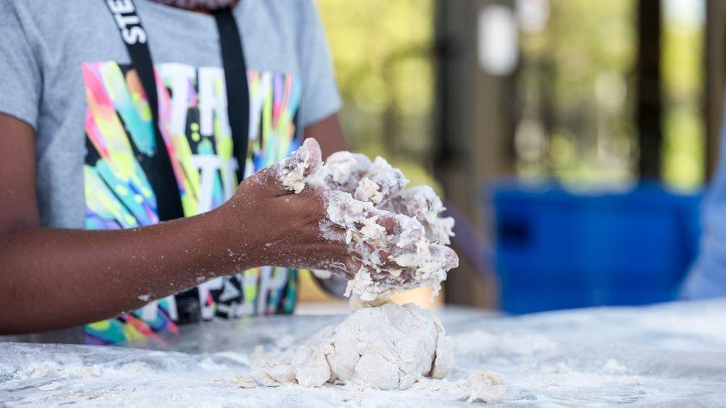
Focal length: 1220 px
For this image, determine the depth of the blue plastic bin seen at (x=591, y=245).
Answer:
2.89 m.
